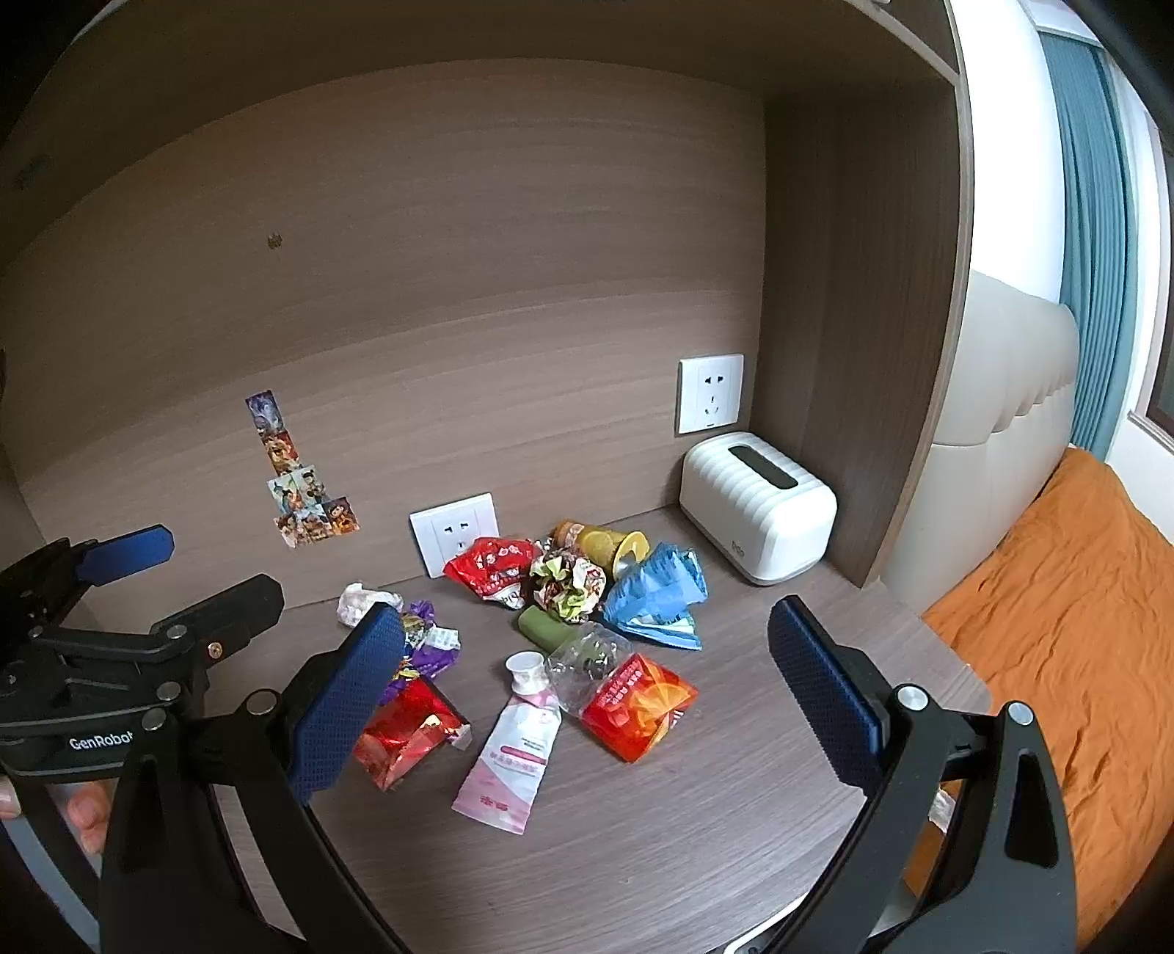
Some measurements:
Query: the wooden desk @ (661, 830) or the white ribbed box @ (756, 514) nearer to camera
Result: The wooden desk.
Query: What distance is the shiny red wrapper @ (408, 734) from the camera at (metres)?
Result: Around 0.278 m.
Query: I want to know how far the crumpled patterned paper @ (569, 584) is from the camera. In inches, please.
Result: Around 14.8 in.
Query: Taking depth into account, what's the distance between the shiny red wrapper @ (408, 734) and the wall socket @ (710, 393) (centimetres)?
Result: Around 44.6 cm.
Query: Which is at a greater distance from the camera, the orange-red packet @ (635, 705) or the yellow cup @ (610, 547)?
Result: The yellow cup.
